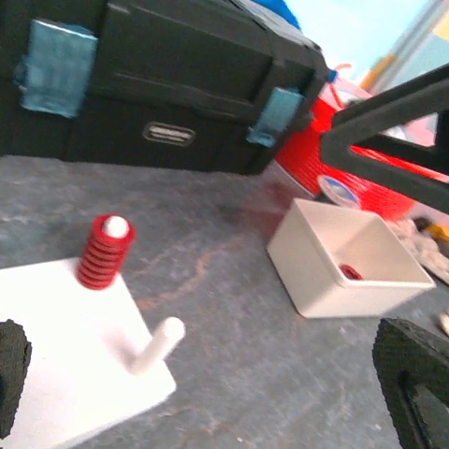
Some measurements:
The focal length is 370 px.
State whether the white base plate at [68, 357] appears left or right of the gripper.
Left.

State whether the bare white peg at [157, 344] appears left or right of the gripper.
Left.

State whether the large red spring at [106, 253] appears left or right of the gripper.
Left.

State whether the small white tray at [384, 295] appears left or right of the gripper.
Right.

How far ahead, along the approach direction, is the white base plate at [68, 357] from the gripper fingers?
3.9 inches.

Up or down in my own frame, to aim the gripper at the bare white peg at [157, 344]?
Down.

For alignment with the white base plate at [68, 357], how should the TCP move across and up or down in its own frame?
Left by 3.4 inches and down by 4.0 inches.

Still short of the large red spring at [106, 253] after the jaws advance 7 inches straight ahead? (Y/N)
N.

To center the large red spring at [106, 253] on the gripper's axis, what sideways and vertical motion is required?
Left by 2.7 inches and down by 2.1 inches.

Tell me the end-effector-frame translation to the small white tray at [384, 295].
Right by 7.2 inches, down by 6.0 inches and forward by 9.3 inches.

